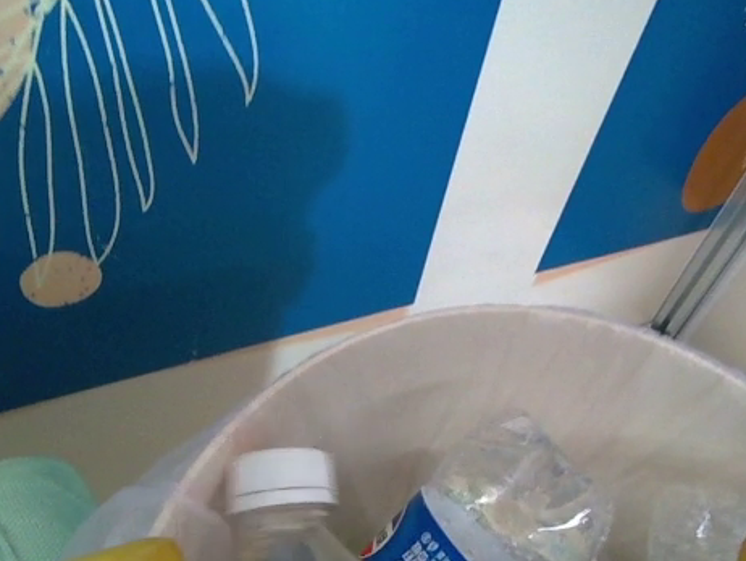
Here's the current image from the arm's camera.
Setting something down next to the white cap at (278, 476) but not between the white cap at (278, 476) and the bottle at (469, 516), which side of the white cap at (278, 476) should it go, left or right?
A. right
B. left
B.
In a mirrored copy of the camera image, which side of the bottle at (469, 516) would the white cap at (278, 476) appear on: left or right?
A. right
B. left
A.
